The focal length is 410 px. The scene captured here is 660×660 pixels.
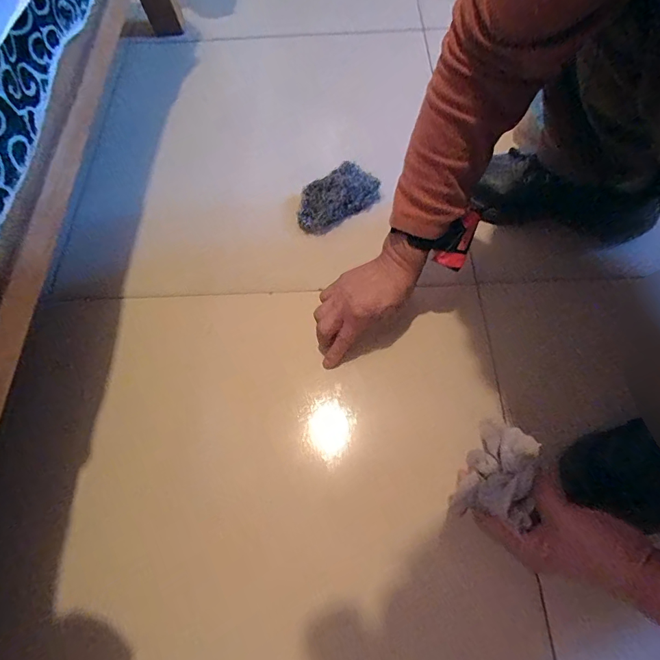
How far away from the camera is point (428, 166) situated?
40.5 centimetres

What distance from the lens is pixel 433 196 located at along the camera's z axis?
1.375 feet

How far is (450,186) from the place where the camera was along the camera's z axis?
0.414 meters

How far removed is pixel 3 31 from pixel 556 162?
62.2 cm

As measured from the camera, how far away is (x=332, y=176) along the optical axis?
0.617m

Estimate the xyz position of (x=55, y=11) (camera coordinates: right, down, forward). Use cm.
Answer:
(-30.3, -35.0, 45.3)

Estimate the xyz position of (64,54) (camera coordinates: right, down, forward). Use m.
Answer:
(-0.304, -0.315, 0.470)

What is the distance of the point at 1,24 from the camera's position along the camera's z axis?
1.164ft

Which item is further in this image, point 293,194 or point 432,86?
point 293,194

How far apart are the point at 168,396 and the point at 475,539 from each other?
450 mm

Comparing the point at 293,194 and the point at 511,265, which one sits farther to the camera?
the point at 293,194

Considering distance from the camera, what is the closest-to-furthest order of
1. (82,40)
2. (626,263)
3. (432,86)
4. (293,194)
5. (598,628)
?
(432,86), (598,628), (82,40), (626,263), (293,194)

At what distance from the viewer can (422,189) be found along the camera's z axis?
0.417 metres

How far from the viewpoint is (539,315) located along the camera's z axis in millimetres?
564

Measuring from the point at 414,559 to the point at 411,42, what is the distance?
37.52 inches

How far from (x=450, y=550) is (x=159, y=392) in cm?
43.9

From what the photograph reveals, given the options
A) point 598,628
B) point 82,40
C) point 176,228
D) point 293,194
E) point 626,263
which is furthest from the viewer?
point 293,194

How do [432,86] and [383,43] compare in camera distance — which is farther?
[383,43]

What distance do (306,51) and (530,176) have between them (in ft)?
1.853

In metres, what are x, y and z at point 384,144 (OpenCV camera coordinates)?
(0.120, -0.408, 0.906)

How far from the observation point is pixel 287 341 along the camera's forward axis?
664 mm

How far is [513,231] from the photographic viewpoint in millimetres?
605

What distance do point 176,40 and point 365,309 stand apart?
0.814 meters
